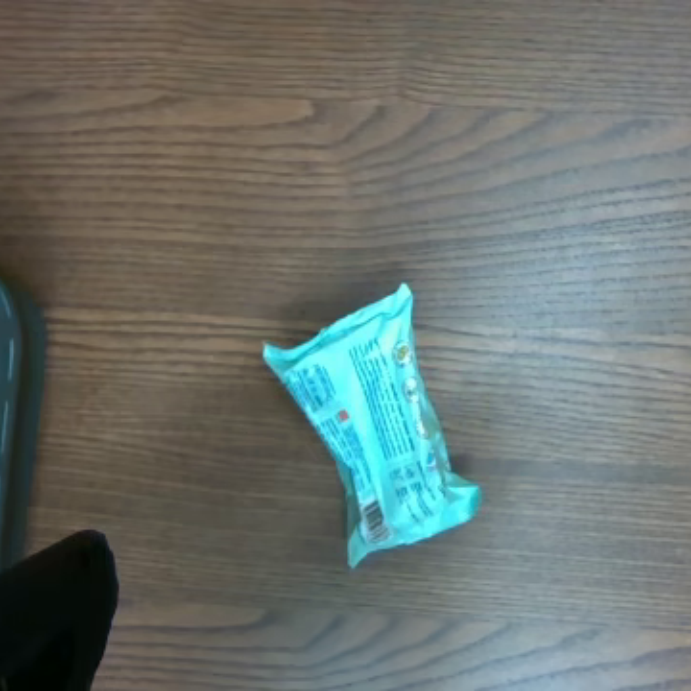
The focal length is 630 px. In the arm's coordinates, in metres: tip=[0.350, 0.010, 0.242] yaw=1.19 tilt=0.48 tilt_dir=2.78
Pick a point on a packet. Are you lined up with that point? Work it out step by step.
Packet: pixel (348, 375)
Going straight down, the gripper lands at: (432, 423)
Offset right in the picture ~ -0.043 m
Offset up in the picture ~ 0.024 m
Picture right, in the arm's axes = (cos(yaw), sin(yaw)) = (cos(1.19), sin(1.19)) = (0.372, 0.928)
Picture up, in the arm's axes = (-sin(yaw), cos(yaw)) = (-0.928, 0.372)
Move = offset right * picture right + offset up * picture up = -0.043 * (0.372, 0.928) + 0.024 * (-0.928, 0.372) = (-0.038, -0.031) m
Target = tip + move = (0.350, 0.010) + (-0.038, -0.031) = (0.312, -0.021) m
Length of the move = sqrt((-0.038)**2 + (-0.031)**2) = 0.049 m
Lined up (within 0.02 m)? 0.049 >= 0.02, so no
